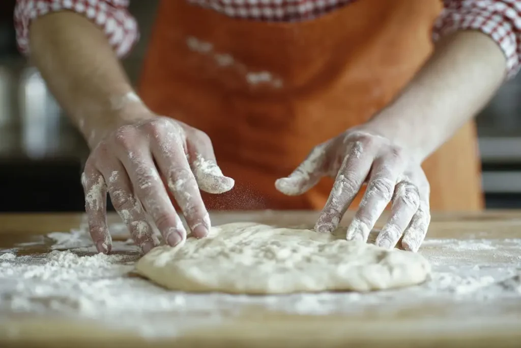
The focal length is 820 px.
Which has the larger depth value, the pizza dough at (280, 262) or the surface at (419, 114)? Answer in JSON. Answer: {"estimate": "surface at (419, 114)"}
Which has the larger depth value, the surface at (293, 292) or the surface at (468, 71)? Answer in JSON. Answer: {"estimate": "surface at (468, 71)"}
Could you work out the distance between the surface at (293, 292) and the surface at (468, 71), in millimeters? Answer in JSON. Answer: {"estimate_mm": 447}
